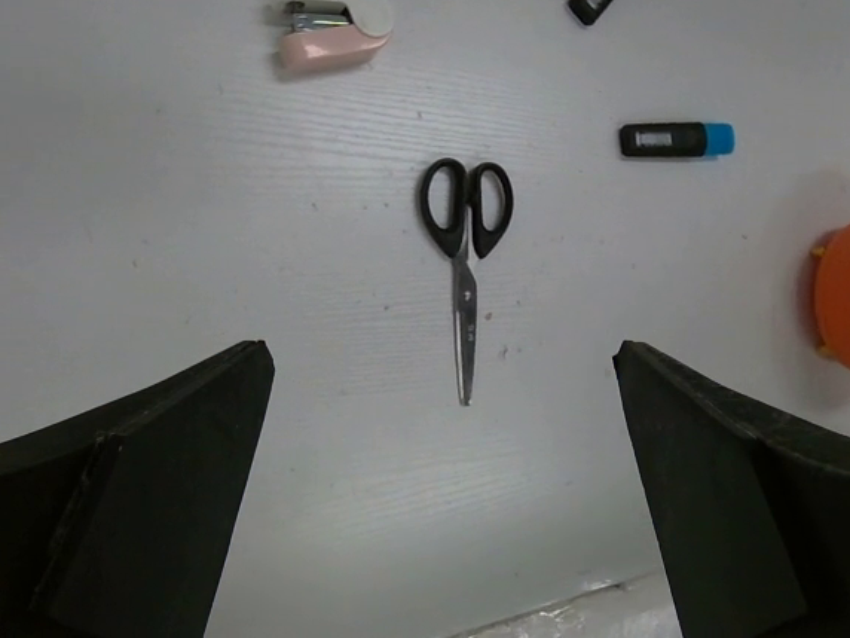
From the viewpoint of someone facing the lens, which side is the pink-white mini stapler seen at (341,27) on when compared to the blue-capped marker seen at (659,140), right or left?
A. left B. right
B. right
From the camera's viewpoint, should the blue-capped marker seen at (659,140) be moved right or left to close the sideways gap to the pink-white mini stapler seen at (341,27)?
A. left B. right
A. left
